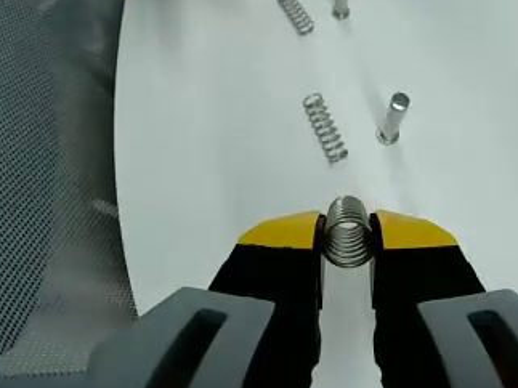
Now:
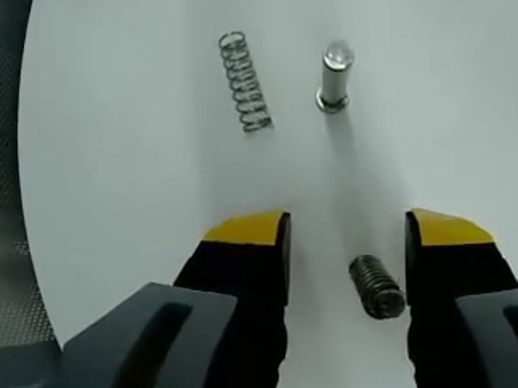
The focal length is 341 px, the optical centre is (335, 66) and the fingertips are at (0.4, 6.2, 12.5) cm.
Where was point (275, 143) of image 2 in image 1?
[351, 169]
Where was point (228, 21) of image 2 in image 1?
[304, 86]
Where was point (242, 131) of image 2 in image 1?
[327, 162]
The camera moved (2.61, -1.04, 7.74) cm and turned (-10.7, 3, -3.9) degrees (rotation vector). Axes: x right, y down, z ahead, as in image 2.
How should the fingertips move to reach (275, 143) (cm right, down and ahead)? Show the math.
In image 1: (351, 169)
Lens distortion: small
Without the rotation = (351, 169) rotated by (10.7, -3, 3.9) degrees = (328, 103)
Disparity in x = 328 - 275 = 53 px
Pixels from centre = 328 - 335 = -7 px
Depth = (focal length · move right - pixels from centre · move ahead) / disparity = (341 · 2.61 - (-7) · 7.74) / 53 = (890.01 - (-54.18)) / 53 = 944.19 / 53 = 17.8 cm
Right of the camera = (x - centre x) · depth / focal length = (275 - 335) · 17.8 / 341 = -3.1 cm
Down from the camera = (y - centre y) · depth / focal length = (143 - 66) · 17.8 / 341 = 4.0 cm
From the fingertips = (right, down, depth) - fingertips = (-3.1, 4.0, 17.8) - (0.4, 6.2, 12.5) = (-3.5, -2.2, 5.3) cm
Would the fingertips close on that exact spot? no
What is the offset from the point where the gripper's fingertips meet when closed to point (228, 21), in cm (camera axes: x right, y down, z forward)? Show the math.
In image 1: (304, 86)
Lens distortion: too large to triangulate
Depth by eye ≈ 19.3 cm
Right of the camera ≈ -6.3 cm
Down from the camera ≈ -2.7 cm
From the fingertips = (right, down, depth) - fingertips = (-6.3, -2.7, 19.3) - (0.4, 6.2, 12.5) = (-6.7, -8.9, 6.8) cm
Would the fingertips close on that exact spot? no
